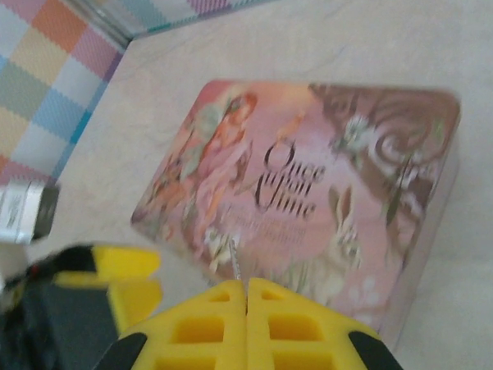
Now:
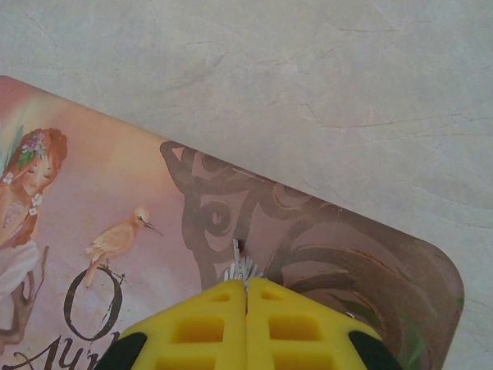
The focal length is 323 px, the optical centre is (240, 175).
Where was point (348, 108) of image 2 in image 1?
[431, 57]
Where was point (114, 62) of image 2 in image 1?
[271, 64]
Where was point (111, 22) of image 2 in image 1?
[267, 44]
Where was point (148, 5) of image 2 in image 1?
[291, 30]
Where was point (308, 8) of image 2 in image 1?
[399, 11]
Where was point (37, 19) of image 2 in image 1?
[216, 52]
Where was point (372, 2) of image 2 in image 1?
out of view
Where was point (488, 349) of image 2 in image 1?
out of view
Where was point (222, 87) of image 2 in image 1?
[345, 63]
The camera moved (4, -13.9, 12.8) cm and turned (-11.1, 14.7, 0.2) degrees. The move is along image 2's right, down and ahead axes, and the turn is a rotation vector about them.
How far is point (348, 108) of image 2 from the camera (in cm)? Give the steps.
Same point in image 1: (431, 57)
Lens distortion: small
Corrected for the turn = (431, 57) rotated by (11.1, -14.7, -0.2) degrees = (343, -3)
Shift in y = -3 - 108 = -111 px
Pixels from centre = -3 - 175 = -178 px
Depth = (focal length * move down - pixels from centre * move ahead) / shift = (323 * (-13.9) - (-178) * 12.8) / (-111) = (-4489.7 - (-2278.4)) / (-111) = -2211.3 / (-111) = 19.9 cm
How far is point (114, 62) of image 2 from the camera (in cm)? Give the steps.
Same point in image 1: (271, 64)
Lens distortion: small
Corrected for the turn = (271, 64) rotated by (11.1, -14.7, -0.2) degrees = (186, -14)
Shift in y = -14 - 62 = -76 px
Pixels from centre = -14 - 175 = -189 px
Depth = (focal length * move down - pixels from centre * move ahead) / shift = (323 * (-13.9) - (-189) * 12.8) / (-76) = (-4489.7 - (-2419.2)) / (-76) = -2070.5 / (-76) = 27.2 cm
